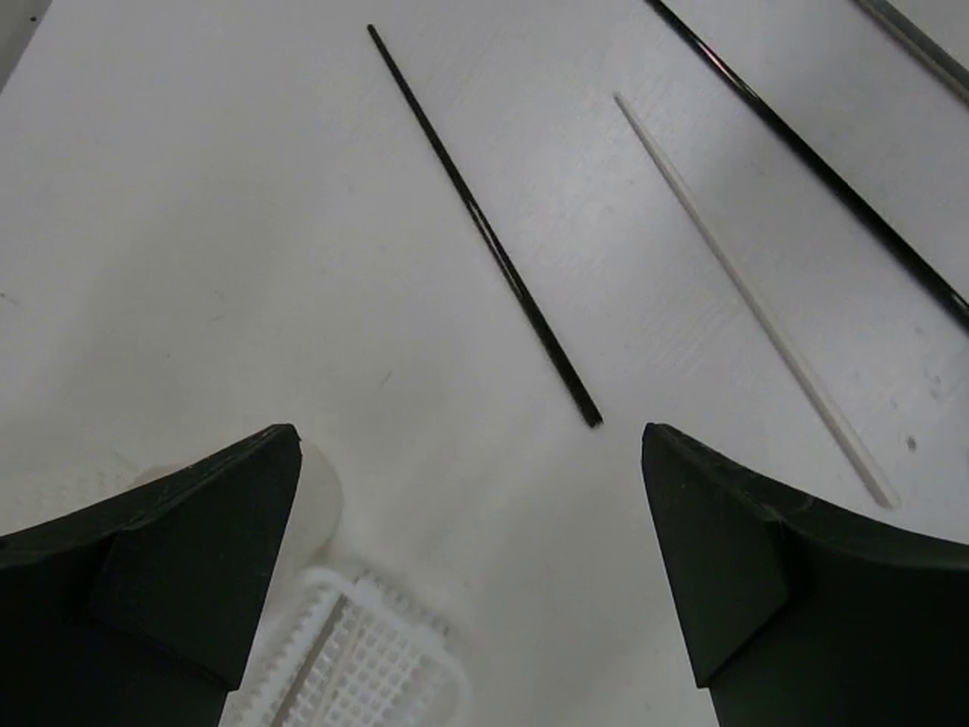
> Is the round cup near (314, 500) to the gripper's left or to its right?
Left
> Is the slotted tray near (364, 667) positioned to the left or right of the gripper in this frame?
Left
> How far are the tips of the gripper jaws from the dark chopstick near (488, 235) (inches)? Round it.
6in
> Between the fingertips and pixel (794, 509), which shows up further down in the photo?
Pixel (794, 509)
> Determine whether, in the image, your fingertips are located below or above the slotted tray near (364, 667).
Above
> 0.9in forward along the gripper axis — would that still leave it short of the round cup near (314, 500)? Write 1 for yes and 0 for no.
1
